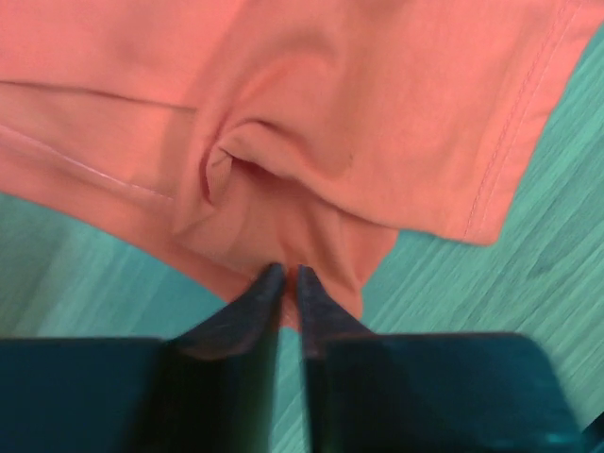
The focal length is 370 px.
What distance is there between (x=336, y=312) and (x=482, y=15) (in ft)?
0.401

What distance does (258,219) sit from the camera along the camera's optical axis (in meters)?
0.149

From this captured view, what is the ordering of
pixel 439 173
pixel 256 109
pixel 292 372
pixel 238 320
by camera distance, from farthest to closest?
pixel 292 372, pixel 439 173, pixel 256 109, pixel 238 320

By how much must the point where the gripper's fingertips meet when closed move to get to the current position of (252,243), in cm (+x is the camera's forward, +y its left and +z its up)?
(0.0, 1.5, 1.2)

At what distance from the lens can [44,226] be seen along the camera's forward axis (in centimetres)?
14.7

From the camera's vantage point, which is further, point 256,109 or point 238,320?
point 256,109

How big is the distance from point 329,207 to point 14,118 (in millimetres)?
121

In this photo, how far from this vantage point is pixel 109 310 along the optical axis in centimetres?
16.1

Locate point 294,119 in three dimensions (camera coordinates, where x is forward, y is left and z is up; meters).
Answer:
(0.132, 0.003, 0.040)

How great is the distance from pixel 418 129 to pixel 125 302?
143 millimetres

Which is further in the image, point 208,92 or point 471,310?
point 471,310

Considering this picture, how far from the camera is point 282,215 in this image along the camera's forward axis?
15.1 centimetres

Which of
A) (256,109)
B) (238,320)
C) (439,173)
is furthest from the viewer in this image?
(439,173)

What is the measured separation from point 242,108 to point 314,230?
5.5 centimetres

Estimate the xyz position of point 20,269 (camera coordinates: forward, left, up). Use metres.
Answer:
(0.151, 0.118, -0.016)

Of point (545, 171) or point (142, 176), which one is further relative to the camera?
point (545, 171)

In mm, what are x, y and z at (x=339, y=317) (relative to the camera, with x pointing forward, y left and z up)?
(90, -8, -21)

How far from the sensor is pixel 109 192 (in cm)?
14.5

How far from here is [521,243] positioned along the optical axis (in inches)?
6.91

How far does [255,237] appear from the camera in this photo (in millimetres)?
150

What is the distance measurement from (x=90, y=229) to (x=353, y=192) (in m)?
0.108

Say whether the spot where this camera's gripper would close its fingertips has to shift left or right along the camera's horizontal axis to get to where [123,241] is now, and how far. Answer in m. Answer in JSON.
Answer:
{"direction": "left", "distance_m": 0.069}

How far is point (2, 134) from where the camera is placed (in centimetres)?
13.4

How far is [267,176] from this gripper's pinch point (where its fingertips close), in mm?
39

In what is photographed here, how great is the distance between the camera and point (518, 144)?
0.513ft

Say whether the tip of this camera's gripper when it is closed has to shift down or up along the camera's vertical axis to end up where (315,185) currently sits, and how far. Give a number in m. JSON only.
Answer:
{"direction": "up", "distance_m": 0.034}

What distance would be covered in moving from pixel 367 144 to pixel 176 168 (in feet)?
0.247
